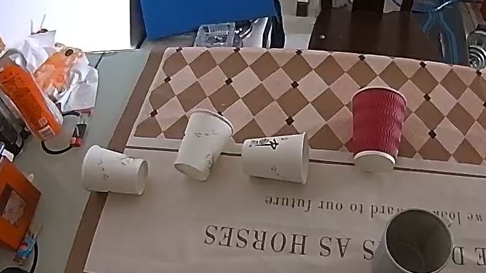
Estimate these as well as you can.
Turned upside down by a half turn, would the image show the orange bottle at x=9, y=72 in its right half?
yes
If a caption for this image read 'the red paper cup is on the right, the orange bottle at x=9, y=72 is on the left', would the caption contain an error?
no
